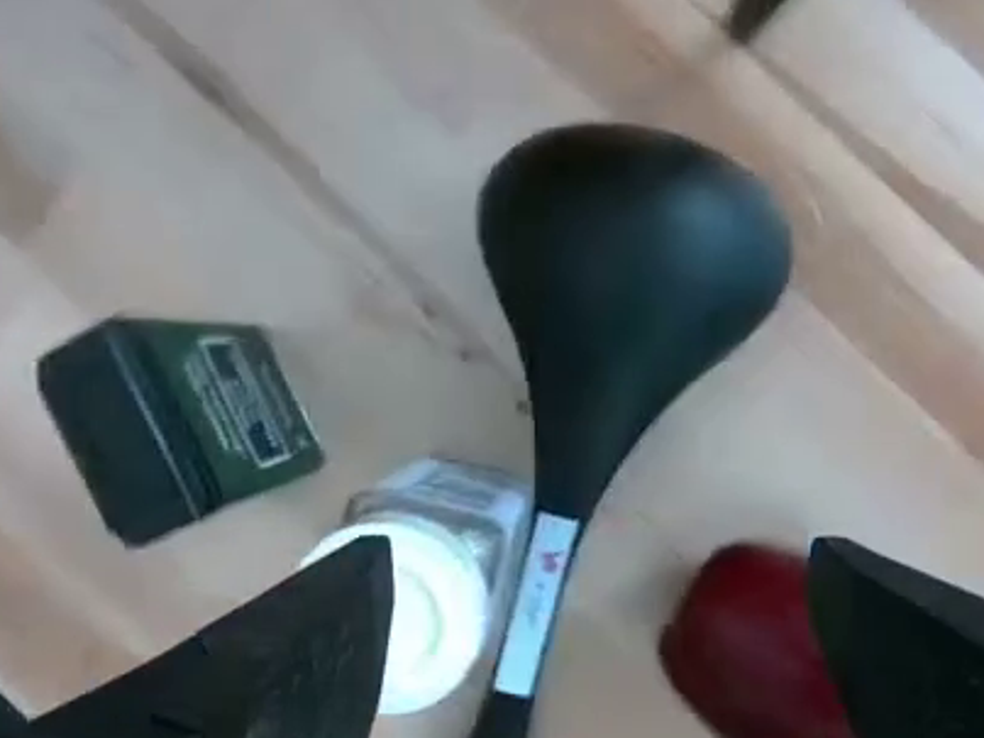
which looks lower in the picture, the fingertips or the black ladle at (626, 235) The fingertips.
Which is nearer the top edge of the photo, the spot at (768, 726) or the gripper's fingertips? The gripper's fingertips.
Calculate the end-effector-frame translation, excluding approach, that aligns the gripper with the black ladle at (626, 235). Right by 1.6 cm, up by 3.0 cm.
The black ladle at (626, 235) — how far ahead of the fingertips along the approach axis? 12.9 cm.
